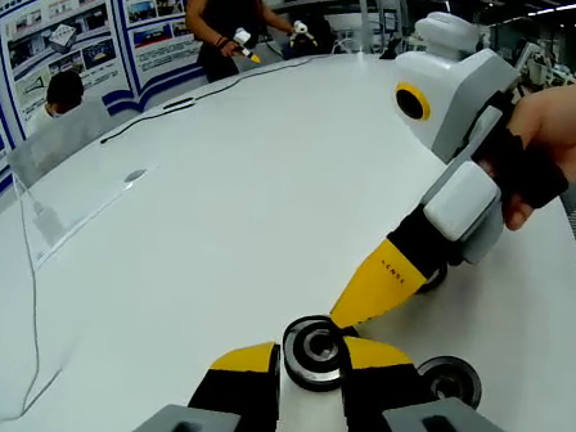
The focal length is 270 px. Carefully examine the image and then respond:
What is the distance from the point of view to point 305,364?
5.00 inches

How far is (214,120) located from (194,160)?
0.208 meters

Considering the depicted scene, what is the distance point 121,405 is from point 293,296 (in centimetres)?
15.3

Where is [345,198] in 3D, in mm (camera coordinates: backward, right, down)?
(-267, 57, -17)

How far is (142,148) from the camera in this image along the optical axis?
0.526 m

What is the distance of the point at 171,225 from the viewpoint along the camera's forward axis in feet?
0.913

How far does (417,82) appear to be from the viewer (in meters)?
0.133

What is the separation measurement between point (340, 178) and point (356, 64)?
951mm

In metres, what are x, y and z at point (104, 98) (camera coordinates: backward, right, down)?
(-1.580, -1.405, -0.884)

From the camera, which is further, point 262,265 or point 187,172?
point 187,172

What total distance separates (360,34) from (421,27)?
2.332m

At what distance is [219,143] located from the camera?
0.446 m

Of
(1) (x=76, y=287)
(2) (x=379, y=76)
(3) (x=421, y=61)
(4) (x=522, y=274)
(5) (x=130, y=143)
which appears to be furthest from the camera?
(2) (x=379, y=76)

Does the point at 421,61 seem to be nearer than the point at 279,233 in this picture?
Yes

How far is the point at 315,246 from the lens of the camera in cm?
22.3

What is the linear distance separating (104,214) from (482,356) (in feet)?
1.469

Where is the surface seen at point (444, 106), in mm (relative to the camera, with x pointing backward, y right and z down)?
(-127, 87, -63)

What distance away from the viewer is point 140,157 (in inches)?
18.93

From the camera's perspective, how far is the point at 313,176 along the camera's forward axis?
12.14 inches

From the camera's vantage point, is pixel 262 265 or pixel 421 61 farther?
pixel 262 265

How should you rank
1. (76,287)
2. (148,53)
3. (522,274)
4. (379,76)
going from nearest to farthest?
(522,274) → (76,287) → (379,76) → (148,53)

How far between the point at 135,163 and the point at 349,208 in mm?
415

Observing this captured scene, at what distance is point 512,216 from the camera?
124 mm
